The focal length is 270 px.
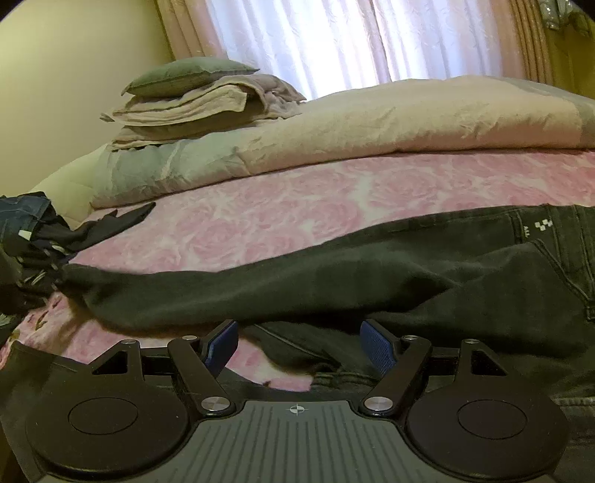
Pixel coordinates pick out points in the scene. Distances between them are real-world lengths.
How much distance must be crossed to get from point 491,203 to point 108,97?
206.1 centimetres

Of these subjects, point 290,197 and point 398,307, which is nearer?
point 398,307

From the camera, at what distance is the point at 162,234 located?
52.8 centimetres

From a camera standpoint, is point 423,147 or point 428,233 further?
point 423,147

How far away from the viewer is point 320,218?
1.298ft

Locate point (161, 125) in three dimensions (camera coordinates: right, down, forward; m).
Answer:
(-0.466, -0.474, 0.819)

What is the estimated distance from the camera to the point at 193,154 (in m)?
0.699

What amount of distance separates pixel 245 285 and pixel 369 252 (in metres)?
0.117

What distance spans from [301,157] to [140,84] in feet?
2.447

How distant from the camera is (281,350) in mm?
207

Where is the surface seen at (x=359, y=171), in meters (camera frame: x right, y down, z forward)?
(0.121, -0.168, 0.499)

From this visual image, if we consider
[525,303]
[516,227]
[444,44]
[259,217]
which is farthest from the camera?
[444,44]

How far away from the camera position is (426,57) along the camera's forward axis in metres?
1.228

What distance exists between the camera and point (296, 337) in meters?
0.208

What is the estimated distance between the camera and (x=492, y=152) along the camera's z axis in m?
0.444

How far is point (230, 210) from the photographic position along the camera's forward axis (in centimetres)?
51.8

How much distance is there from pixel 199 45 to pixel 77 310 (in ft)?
6.702

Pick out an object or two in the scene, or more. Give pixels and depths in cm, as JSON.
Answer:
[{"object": "pink rose-patterned bed", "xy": [282, 208], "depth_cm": 45.9}, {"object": "green pillow", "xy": [190, 74], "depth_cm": 72.5}]
